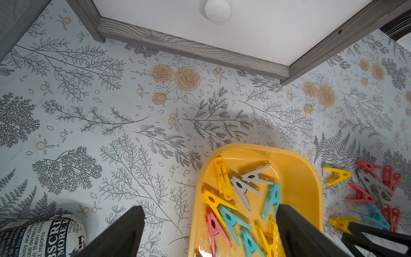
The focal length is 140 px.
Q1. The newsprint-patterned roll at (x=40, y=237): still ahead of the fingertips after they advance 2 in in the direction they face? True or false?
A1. false

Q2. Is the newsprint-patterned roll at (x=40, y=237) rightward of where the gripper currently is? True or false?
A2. false

